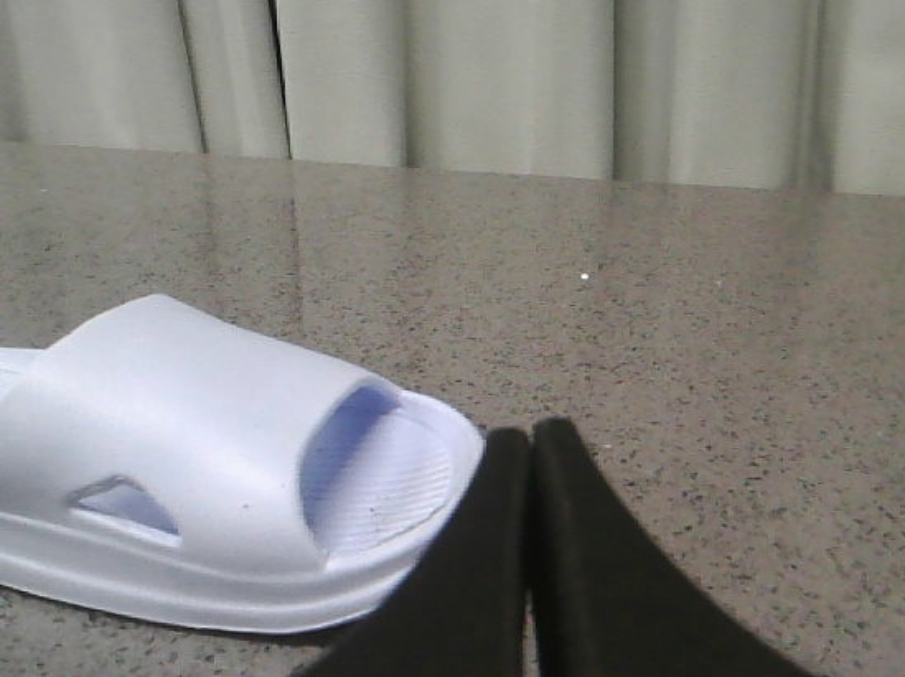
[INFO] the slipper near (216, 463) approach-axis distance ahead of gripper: 8.0 centimeters.
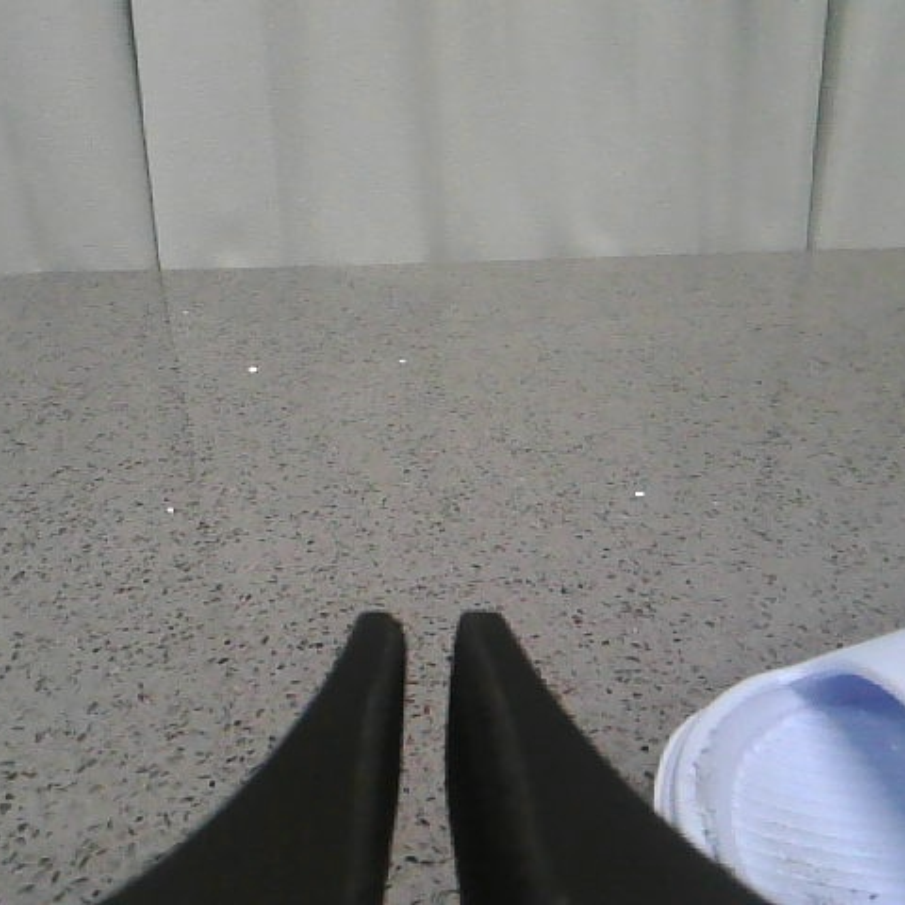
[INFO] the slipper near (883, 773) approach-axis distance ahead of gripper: 5.3 centimeters.
